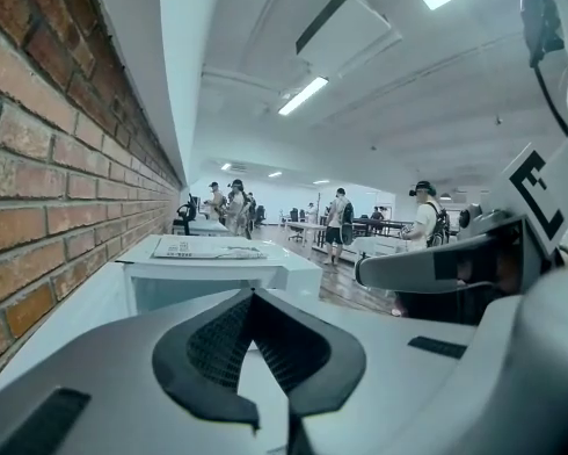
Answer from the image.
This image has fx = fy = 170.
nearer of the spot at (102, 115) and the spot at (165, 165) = spot at (102, 115)
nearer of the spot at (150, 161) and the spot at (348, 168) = spot at (150, 161)
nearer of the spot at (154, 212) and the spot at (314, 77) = spot at (154, 212)
